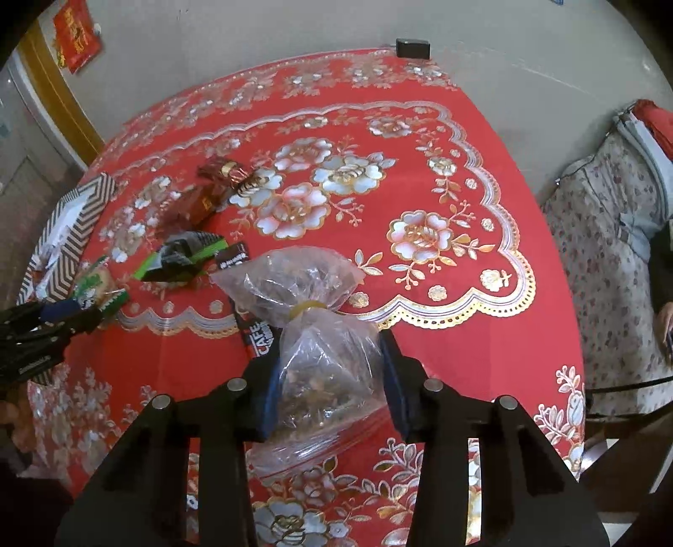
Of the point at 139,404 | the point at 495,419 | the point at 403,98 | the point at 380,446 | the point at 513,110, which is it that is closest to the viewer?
the point at 495,419

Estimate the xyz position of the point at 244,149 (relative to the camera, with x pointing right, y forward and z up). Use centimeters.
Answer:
(-10.2, 26.0, 14.4)

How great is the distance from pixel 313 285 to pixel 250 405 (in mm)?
79

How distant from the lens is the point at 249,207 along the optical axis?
21.4cm

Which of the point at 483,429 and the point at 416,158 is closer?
the point at 483,429

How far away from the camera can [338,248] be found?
7.23 inches

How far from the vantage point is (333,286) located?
14.3 cm

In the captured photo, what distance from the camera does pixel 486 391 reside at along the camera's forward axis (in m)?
0.13

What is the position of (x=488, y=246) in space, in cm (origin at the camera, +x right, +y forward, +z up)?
(11.5, 16.7, 2.2)

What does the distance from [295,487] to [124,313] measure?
0.684 feet

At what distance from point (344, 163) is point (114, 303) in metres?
0.26

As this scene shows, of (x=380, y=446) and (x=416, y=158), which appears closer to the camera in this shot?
(x=380, y=446)

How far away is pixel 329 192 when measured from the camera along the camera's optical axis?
20.8 cm

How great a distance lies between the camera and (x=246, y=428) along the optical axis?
0.205ft

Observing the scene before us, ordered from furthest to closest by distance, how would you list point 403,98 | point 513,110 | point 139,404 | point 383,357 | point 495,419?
point 513,110 → point 403,98 → point 139,404 → point 383,357 → point 495,419

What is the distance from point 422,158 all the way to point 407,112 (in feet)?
0.31

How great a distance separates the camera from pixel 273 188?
0.22 m

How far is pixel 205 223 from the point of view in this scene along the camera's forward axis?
21.4 cm

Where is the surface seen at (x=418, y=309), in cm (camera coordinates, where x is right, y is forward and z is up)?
(5.3, 15.6, -2.1)

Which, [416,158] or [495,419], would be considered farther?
[416,158]

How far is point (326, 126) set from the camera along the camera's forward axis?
10.10 inches

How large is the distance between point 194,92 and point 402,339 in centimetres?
64.9

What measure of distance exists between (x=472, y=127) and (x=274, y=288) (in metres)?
0.28
